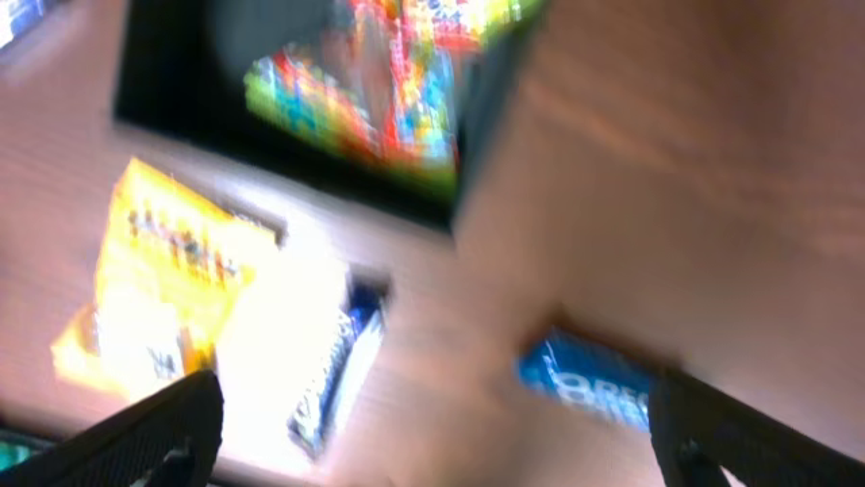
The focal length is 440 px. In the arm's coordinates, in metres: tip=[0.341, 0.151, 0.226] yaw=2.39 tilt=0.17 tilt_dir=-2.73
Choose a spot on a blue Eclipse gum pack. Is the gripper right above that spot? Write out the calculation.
Blue Eclipse gum pack: at (575, 371)
Going straight down, the gripper lands at: (409, 211)
Gap right in the picture ≈ 0.124 m
Gap up in the picture ≈ -0.122 m
Picture right, in the arm's axes = (cos(yaw), sin(yaw)) = (cos(2.39), sin(2.39)) = (-0.731, 0.683)
Picture up, in the arm's axes = (-sin(yaw), cos(yaw)) = (-0.683, -0.731)
Move = gap right × picture right + gap up × picture up = 0.124 × (-0.731, 0.683) + (-0.122) × (-0.683, -0.731) = (-0.007, 0.174) m
Goal = tip + move = (0.341, 0.151) + (-0.007, 0.174) = (0.334, 0.325) m
Distance to move = √((-0.007)² + 0.174²) = 0.174 m
Lined up (within 0.02 m)? 0.174 ≥ 0.02, so no
